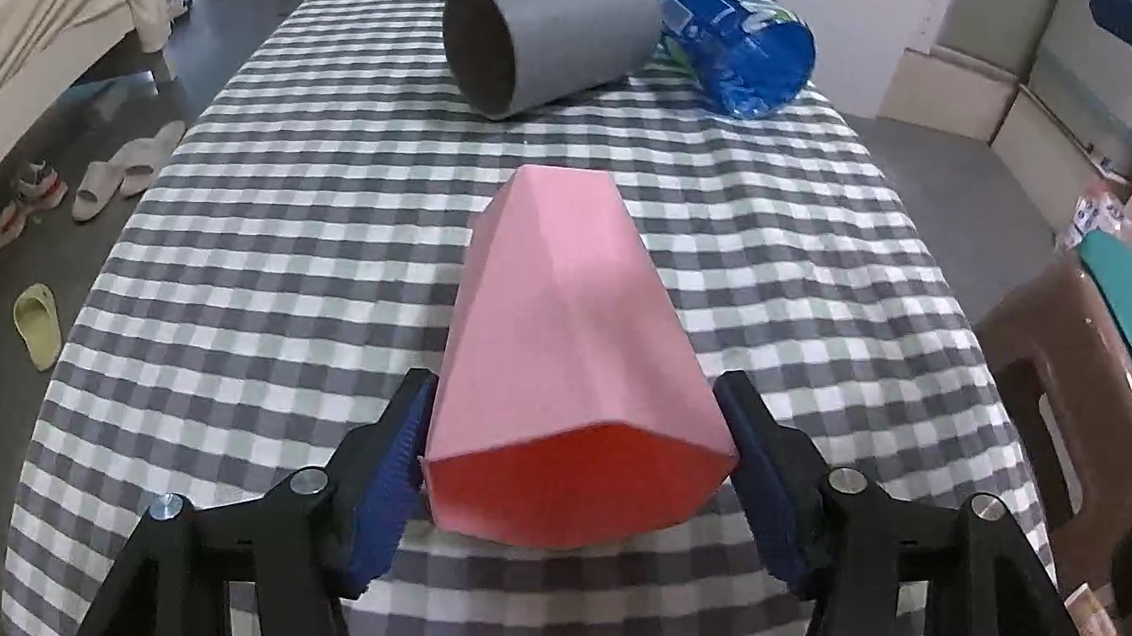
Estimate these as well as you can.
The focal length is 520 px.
[request] If the pink faceted cup at pixel (570, 344) were slid to the grey cup at pixel (548, 35), which way would it move in the image, down or up?
[reply] Up.
[request] Measured from the camera, is the pink faceted cup at pixel (570, 344) closer or farther than the grey cup at pixel (548, 35)?
[reply] Closer.
[request] Is the width of the pink faceted cup at pixel (570, 344) over 0.04 metres?
[reply] Yes.
